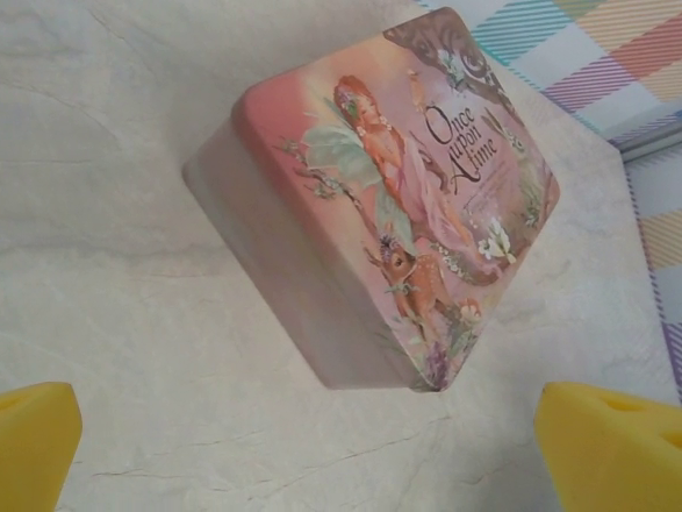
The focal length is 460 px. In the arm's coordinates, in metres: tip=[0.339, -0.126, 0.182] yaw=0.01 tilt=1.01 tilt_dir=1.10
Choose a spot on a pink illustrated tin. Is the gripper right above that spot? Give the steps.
Pink illustrated tin: pixel (387, 198)
Spot straight below the gripper: (101, 419)
Gap right in the picture ≈ 0.106 m
Gap up in the picture ≈ 0.108 m
Picture right, in the arm's axes = (cos(yaw), sin(yaw)) = (cos(0.01), sin(0.01)) = (1.000, 0.010)
Picture up, in the arm's axes = (-sin(yaw), cos(yaw)) = (-0.010, 1.000)
Move = gap right × picture right + gap up × picture up = 0.106 × (1.000, 0.010) + 0.108 × (-0.010, 1.000) = (0.105, 0.109) m
New position = tip + move = (0.339, -0.126) + (0.105, 0.109) = (0.444, -0.017) m
Distance to move = √(0.105² + 0.109²) = 0.151 m
Lined up (within 0.02 m)? 0.151 ≥ 0.02, so no
